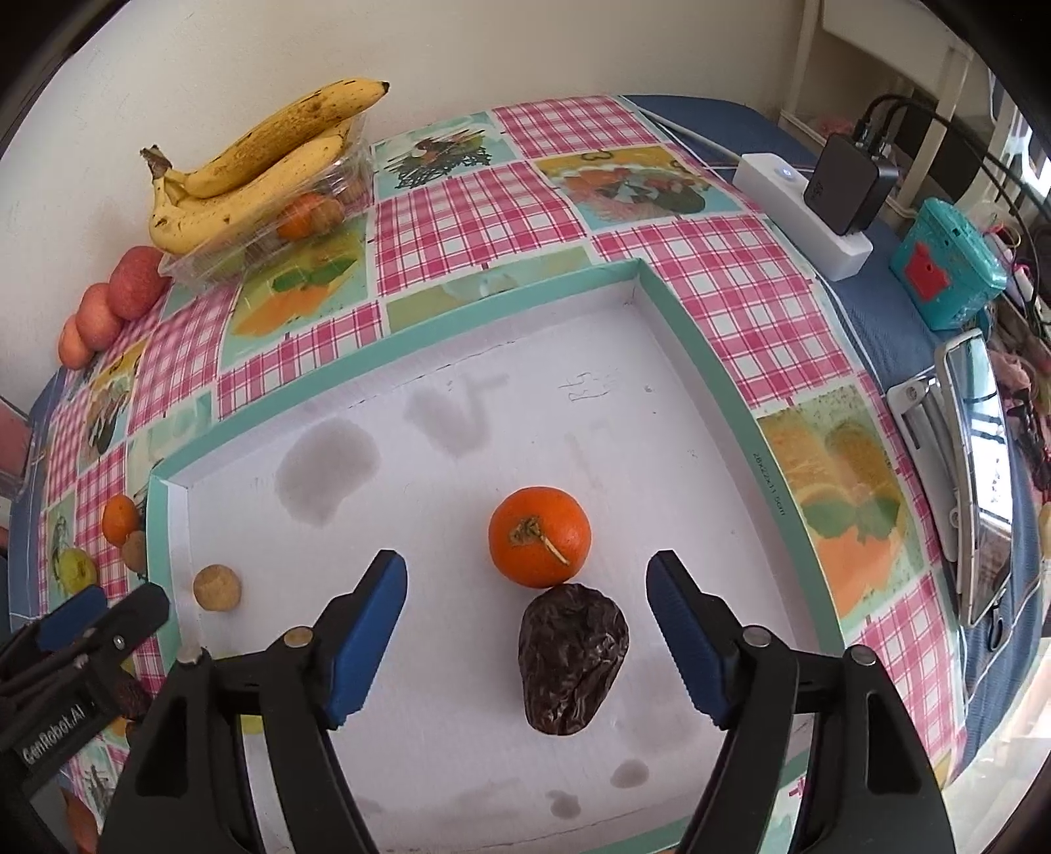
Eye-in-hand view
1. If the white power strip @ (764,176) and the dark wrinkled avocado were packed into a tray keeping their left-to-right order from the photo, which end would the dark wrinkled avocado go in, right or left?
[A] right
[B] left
B
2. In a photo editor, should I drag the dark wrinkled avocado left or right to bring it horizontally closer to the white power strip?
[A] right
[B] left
A
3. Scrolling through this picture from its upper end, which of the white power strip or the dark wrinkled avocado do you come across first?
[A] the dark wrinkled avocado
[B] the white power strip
B
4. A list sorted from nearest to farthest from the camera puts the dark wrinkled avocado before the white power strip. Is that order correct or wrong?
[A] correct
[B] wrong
A
